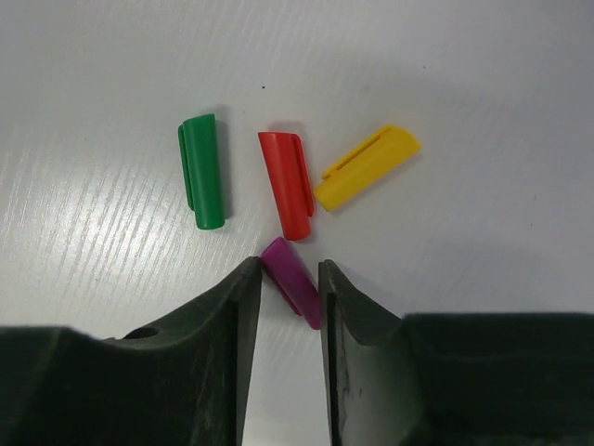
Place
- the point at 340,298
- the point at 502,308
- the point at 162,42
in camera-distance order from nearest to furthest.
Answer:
1. the point at 340,298
2. the point at 162,42
3. the point at 502,308

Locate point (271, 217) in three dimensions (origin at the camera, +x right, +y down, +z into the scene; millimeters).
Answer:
(-13, -1, 144)

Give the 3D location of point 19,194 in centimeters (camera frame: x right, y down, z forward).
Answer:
(-10.9, -1.0, 13.9)

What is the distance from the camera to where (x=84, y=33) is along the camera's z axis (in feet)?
0.408

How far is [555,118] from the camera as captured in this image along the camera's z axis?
0.449 feet

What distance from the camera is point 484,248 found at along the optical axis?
0.493ft

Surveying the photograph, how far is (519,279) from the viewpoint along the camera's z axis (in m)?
0.154

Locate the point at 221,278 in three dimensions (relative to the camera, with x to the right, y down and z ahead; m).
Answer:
(-0.034, 0.024, 0.150)

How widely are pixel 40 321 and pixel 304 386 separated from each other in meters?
0.118

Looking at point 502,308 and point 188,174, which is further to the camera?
point 502,308

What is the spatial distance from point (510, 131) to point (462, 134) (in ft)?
0.060

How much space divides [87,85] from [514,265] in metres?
0.181

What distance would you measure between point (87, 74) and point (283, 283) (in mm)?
104

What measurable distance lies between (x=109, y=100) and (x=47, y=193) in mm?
44

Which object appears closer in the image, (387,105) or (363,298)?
(363,298)

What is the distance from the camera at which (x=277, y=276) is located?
0.143 meters

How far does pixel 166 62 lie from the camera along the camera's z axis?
128mm

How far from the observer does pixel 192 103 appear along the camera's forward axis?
132 millimetres

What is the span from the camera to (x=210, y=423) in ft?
0.255

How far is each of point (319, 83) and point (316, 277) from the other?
7.5 cm

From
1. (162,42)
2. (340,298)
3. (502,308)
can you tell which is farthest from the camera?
(502,308)

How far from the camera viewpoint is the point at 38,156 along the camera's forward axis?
0.135 metres

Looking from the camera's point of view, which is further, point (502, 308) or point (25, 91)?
point (502, 308)
